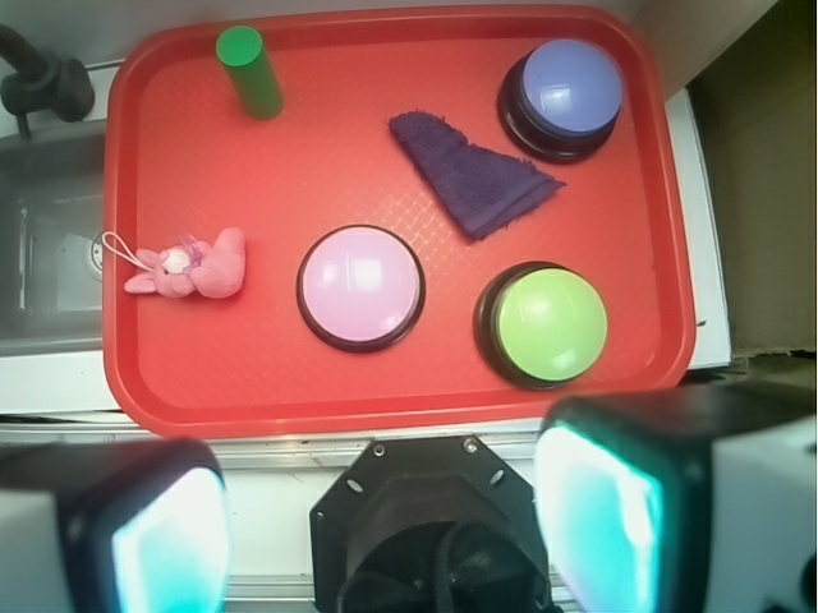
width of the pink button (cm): 7.6
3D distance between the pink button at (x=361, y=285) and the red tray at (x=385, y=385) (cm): 7.0
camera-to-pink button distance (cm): 26.1
